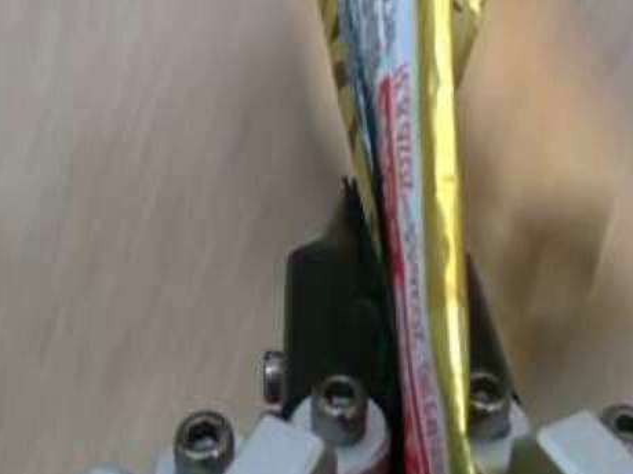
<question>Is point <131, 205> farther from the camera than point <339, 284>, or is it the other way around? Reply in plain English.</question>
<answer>Point <131, 205> is more distant.</answer>
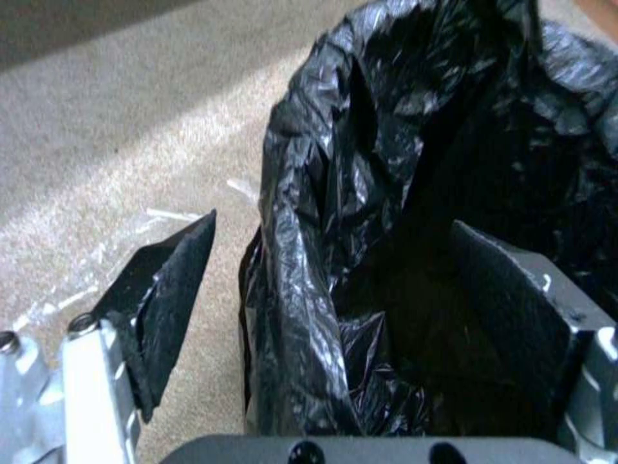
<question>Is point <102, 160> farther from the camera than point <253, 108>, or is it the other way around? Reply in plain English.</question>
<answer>Point <253, 108> is more distant.</answer>
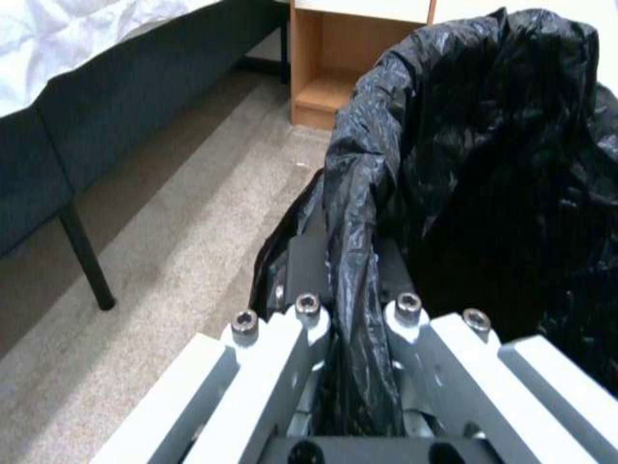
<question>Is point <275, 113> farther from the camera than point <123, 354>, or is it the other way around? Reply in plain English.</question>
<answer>Point <275, 113> is more distant.</answer>
